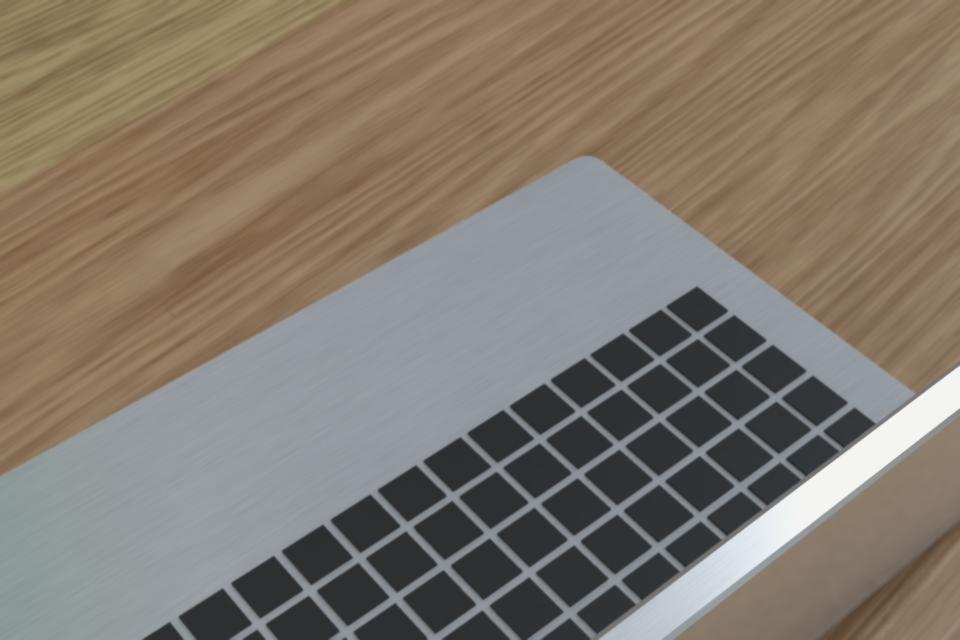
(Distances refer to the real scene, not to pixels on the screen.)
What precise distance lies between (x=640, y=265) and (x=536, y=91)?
0.127 m

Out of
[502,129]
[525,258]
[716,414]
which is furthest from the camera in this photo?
[502,129]

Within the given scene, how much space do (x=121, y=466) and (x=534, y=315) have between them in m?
0.156

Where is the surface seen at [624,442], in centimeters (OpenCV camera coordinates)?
(4.9, 4.1, 50.1)

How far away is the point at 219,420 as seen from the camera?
50.5 cm

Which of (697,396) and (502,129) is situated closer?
(697,396)

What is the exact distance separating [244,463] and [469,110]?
21.7cm

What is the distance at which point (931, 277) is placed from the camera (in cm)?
57.5

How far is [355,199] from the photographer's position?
1.974 ft

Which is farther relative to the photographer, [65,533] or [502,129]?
[502,129]

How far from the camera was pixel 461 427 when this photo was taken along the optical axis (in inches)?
19.87

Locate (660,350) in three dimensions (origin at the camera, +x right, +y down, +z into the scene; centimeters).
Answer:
(6.5, 1.1, 52.9)

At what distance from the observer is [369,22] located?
68.6cm

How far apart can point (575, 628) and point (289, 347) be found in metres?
0.151

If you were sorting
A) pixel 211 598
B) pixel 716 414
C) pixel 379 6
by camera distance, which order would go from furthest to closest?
1. pixel 379 6
2. pixel 716 414
3. pixel 211 598

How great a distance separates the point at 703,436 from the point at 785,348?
0.054 meters

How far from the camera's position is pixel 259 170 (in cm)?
61.3

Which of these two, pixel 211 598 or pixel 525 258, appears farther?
pixel 525 258

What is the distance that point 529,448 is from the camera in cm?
49.9

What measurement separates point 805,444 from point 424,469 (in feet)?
0.423

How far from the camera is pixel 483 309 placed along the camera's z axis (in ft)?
1.783

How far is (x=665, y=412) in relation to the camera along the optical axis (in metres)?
0.511

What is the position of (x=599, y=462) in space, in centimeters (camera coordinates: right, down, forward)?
(4.0, 4.8, 49.5)
